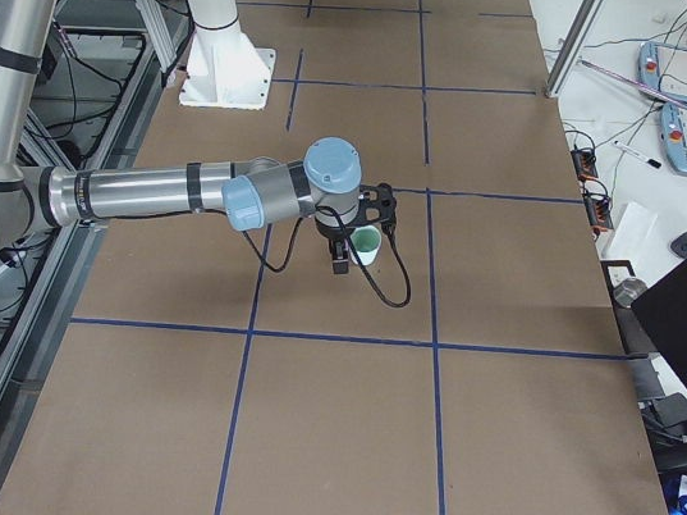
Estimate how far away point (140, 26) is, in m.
1.313
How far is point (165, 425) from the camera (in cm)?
91.5
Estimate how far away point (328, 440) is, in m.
0.906
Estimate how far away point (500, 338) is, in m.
1.018
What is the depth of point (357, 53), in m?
1.563
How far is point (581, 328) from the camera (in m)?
1.030
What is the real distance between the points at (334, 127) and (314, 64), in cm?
27.9
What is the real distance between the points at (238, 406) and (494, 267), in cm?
64.3
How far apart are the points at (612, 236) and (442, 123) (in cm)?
55.1
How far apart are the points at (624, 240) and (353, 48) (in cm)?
99.7
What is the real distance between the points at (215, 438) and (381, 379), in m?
0.342
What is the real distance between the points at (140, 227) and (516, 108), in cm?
111.2
